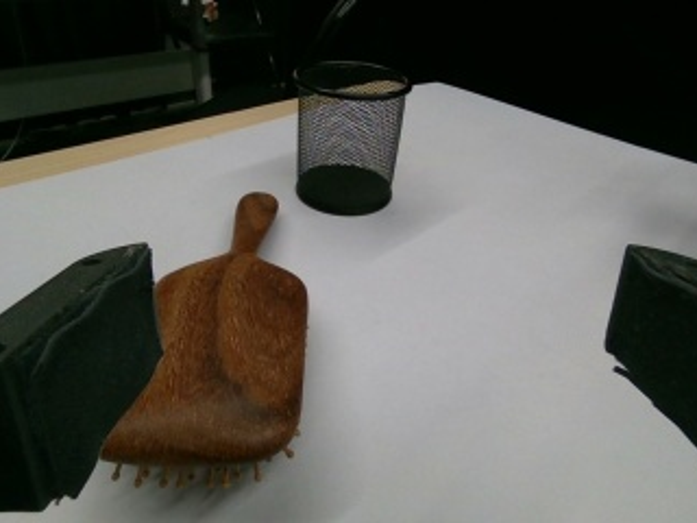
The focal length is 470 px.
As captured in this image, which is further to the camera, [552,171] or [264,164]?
[552,171]

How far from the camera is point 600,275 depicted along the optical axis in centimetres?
34.3

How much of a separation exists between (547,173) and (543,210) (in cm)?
8.3

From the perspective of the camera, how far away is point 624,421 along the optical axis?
24.0 cm

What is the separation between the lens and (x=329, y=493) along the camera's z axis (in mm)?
199

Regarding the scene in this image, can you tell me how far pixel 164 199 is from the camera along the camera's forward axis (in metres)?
0.381

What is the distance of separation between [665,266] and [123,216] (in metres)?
0.357

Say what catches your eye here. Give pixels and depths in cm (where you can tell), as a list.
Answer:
- mesh cup (349,136)
- hairbrush (221,360): 18.9 cm

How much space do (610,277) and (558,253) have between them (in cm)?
4.0

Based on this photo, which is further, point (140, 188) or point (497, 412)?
point (140, 188)

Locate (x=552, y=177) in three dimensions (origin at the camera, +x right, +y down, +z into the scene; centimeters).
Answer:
(20.6, -8.5, 47.4)

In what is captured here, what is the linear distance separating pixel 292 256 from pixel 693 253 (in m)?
0.321

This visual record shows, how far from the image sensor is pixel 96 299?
0.244 ft

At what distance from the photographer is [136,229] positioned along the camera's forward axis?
1.129 feet

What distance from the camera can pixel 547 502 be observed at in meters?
0.203

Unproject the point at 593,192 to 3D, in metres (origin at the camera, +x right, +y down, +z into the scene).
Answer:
(0.236, -0.066, 0.452)

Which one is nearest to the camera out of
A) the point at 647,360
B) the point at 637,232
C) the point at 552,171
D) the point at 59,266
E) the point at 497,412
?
the point at 647,360

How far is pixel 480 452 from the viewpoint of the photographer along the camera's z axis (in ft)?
0.721
